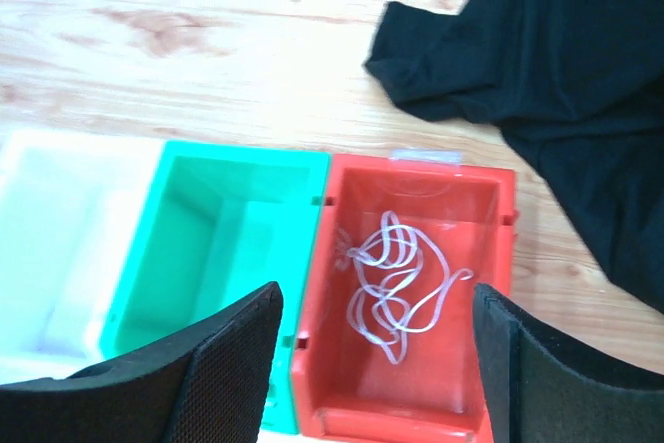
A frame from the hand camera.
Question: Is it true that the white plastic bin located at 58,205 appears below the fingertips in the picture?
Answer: No.

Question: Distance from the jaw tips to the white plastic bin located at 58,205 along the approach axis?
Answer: 6.2 inches from the fingertips.

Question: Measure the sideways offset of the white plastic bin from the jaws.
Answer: That's 10.5 inches left.

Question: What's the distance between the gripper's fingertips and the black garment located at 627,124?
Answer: Estimated at 11.0 inches.

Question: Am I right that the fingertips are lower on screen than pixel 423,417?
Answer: No.

